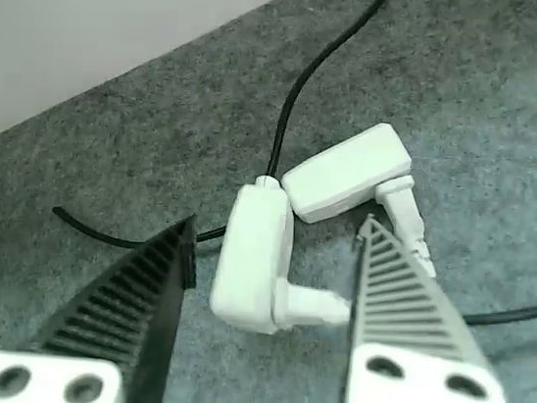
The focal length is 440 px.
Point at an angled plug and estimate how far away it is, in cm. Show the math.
Position in the image: (346, 173)
Edges: (291, 203), (404, 146)
Apparent size = √((404 − 291)² + (203 − 146)²) = 127 px
Actual size ≈ 5.0 cm
Distance = focal length × actual size ÷ apparent size = 440 × 5.0 ÷ 127 = 17.3 cm
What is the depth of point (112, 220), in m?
0.229
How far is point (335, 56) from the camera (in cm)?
22.8
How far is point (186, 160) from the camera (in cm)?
23.0
